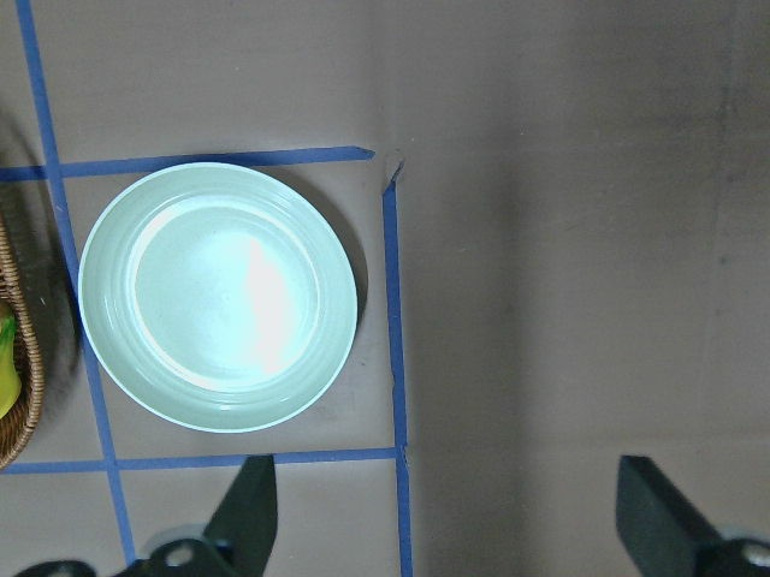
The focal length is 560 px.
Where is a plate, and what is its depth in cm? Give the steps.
Location: (218, 287)
Endpoints: (91, 234), (345, 361)
Size in pixels = √((345 - 91)² + (361 - 234)²) = 284 px
Actual size ≈ 19.7 cm
Distance = focal length · actual size / size in pixels = 560 · 19.7 / 284 = 38.8 cm
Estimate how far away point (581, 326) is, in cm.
43.0
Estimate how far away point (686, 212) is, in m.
0.41
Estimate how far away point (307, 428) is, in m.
0.45
